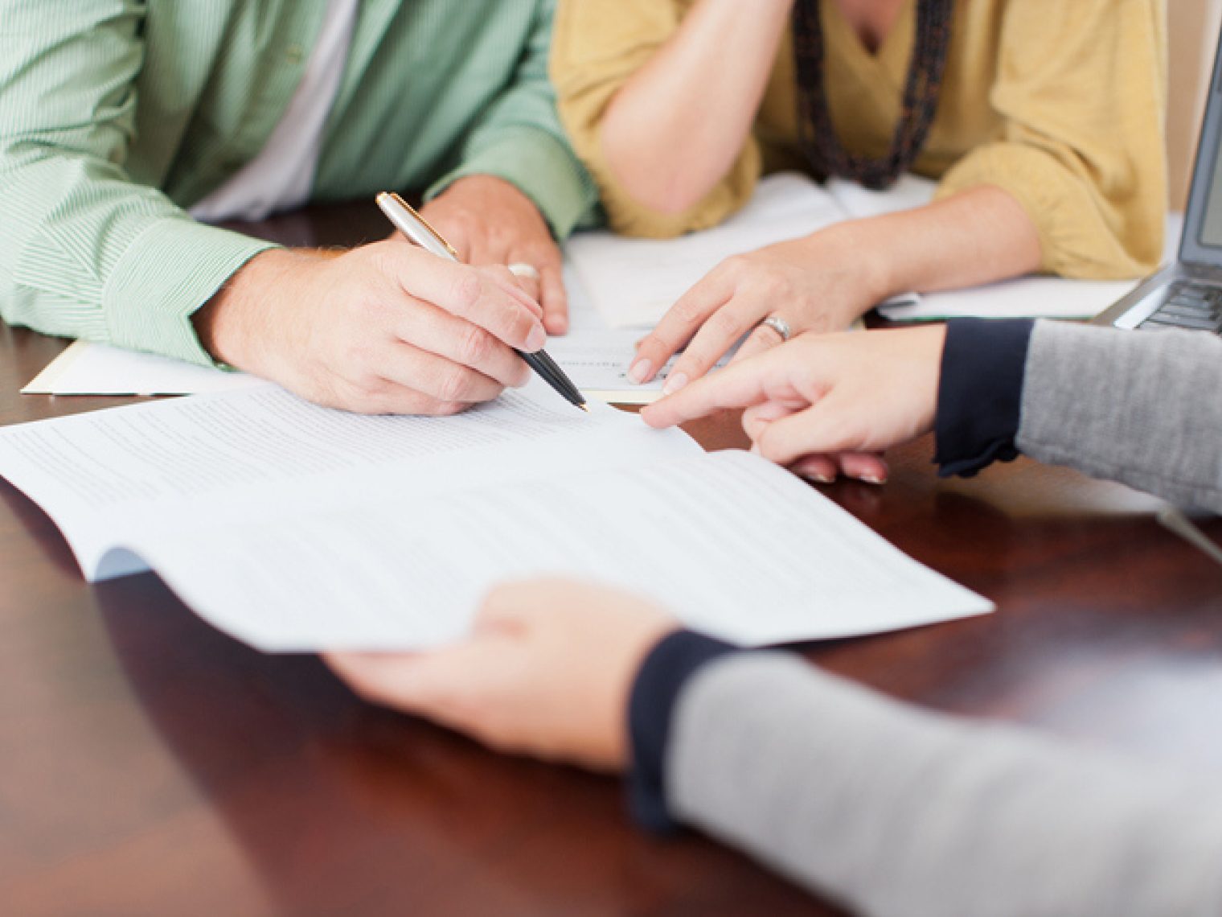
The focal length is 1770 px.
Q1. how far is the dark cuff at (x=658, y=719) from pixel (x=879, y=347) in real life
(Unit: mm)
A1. 304

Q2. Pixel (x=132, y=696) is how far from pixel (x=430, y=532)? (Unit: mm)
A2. 147

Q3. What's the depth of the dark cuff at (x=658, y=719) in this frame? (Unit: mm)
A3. 675

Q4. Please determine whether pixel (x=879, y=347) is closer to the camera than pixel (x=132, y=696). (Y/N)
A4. N

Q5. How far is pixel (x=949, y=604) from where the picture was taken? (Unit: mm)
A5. 799

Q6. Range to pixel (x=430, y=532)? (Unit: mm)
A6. 795

